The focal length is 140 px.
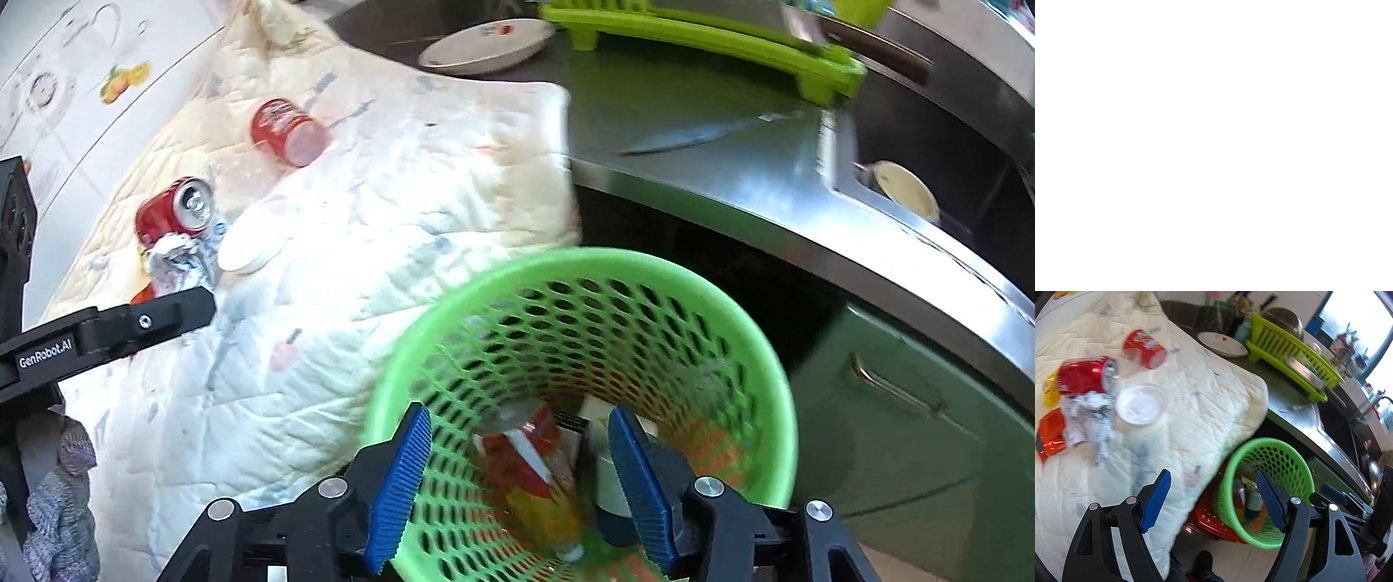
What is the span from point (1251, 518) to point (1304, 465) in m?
0.250

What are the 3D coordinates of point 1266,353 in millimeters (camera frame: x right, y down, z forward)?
(190, -294, 424)

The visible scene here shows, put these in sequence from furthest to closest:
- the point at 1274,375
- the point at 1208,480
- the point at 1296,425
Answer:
the point at 1274,375, the point at 1296,425, the point at 1208,480

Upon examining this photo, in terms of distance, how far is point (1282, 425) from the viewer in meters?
0.373

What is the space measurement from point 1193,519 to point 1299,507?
0.479 meters

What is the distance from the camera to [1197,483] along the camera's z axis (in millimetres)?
205

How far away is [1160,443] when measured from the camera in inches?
8.38

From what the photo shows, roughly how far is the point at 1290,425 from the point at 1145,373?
1.306ft

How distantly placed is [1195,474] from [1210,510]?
0.313m

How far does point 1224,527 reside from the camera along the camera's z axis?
432 millimetres

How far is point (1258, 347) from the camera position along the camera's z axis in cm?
42.5

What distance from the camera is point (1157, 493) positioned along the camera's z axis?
0.087 metres

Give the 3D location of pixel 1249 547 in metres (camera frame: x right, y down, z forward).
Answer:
(0.266, 0.825, 0.792)

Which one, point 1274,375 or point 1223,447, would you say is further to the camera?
point 1274,375

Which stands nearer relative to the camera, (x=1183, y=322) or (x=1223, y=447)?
(x=1223, y=447)

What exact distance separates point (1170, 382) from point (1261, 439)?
0.814 feet

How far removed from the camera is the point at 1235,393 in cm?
32.2

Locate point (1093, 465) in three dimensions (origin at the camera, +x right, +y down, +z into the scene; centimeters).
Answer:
(-18.4, 4.6, 15.6)

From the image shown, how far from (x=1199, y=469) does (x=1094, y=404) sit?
17.7 centimetres

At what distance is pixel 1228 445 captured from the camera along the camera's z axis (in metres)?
0.339

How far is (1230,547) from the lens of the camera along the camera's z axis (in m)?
0.767

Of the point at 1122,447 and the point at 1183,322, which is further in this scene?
the point at 1183,322

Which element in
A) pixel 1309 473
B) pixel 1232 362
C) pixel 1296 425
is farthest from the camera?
pixel 1232 362
